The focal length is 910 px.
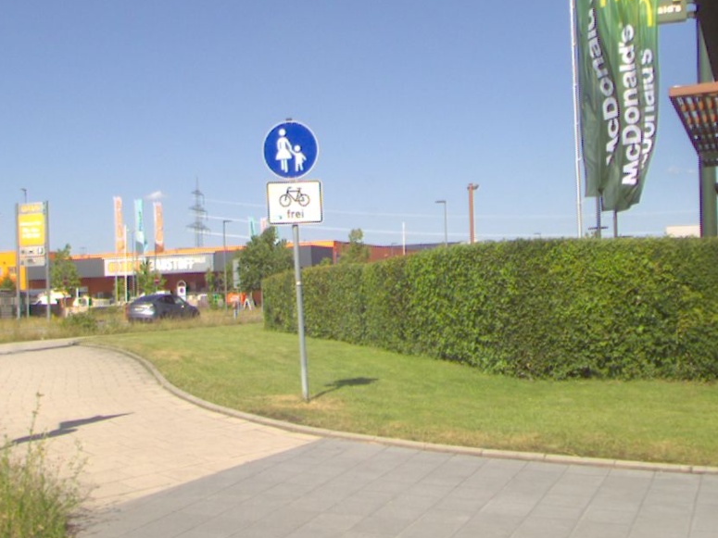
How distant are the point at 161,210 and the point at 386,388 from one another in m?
70.6

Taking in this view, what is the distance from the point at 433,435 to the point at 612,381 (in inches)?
157

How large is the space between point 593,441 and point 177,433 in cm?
370

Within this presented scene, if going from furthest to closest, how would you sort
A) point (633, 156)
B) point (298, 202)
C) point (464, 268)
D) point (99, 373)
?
point (633, 156), point (99, 373), point (464, 268), point (298, 202)

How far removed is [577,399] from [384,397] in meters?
2.06

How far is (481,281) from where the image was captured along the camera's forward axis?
12.3m

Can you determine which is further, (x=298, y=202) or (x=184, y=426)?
(x=298, y=202)

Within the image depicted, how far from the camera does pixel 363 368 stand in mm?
13472

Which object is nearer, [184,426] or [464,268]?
[184,426]

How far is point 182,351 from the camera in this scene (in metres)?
16.7

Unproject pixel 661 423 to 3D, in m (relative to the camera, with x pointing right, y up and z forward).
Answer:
(2.60, -1.29, 8.02)

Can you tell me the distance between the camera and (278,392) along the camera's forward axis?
34.5 ft

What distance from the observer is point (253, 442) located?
7.88 meters

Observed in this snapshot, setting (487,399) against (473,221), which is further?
(473,221)

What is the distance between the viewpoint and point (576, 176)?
77.9 feet

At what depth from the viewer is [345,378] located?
40.7 feet

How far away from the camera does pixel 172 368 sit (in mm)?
13447

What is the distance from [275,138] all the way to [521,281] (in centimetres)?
372

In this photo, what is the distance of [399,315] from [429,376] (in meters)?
3.32

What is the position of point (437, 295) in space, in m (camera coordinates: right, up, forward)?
(1.17, -0.40, 13.86)

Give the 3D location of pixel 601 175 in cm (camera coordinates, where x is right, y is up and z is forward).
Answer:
(612, 227, 2366)

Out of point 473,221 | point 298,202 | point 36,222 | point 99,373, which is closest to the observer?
point 298,202

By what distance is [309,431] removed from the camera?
8186 millimetres
